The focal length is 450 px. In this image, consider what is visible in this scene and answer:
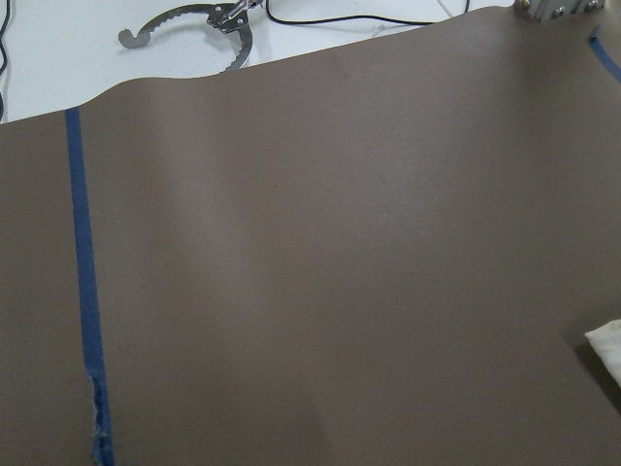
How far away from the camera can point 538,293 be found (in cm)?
25.3

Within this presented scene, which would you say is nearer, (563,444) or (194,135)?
(563,444)

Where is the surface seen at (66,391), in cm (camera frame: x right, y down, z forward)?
(-12.4, 7.9, 22.9)

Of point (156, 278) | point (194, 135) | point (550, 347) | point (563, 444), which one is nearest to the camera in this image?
point (563, 444)

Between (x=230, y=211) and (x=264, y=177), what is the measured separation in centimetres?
3.3

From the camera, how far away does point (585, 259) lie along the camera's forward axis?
0.865 ft

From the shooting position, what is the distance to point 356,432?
218 mm

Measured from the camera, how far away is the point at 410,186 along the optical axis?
29.2 centimetres

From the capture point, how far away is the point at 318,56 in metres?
0.356

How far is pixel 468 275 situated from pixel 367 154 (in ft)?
0.342

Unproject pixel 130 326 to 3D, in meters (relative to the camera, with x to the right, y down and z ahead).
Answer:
(-0.098, 0.050, 0.246)

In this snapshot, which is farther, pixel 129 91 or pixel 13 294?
pixel 129 91

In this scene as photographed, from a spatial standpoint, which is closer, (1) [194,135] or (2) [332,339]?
(2) [332,339]

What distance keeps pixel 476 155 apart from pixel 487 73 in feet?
0.277

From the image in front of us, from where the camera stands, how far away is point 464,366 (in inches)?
9.18

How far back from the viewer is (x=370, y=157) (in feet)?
0.998

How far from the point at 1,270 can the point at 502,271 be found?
0.292 m

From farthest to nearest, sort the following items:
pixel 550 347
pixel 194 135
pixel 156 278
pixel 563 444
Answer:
pixel 194 135, pixel 156 278, pixel 550 347, pixel 563 444

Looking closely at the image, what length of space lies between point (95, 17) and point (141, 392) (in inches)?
19.94

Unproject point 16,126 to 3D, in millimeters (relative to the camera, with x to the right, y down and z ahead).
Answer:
(-210, -78, 322)

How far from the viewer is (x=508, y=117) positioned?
0.321m

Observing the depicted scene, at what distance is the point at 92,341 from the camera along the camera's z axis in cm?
24.2
